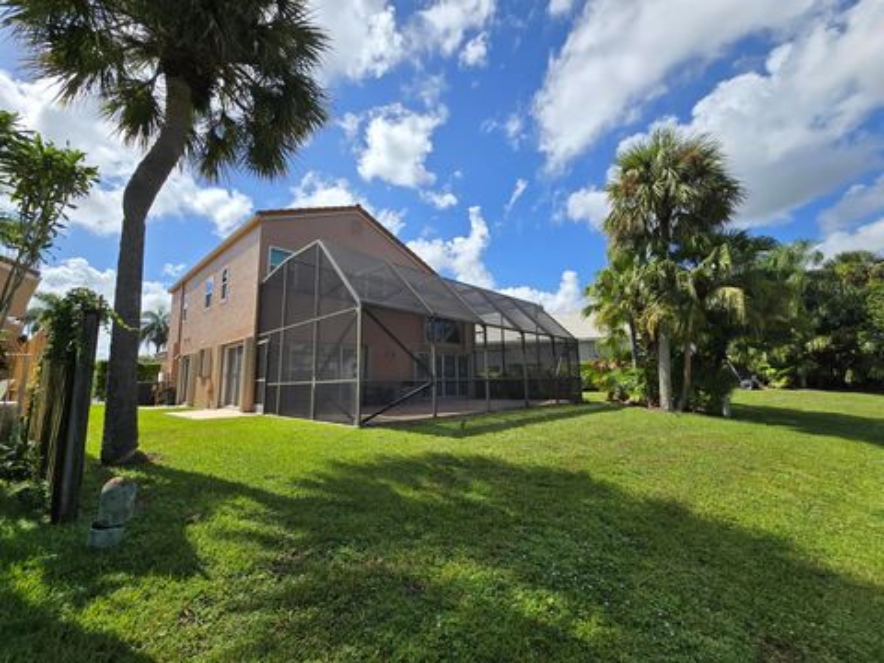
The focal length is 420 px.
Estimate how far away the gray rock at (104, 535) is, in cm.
300.9
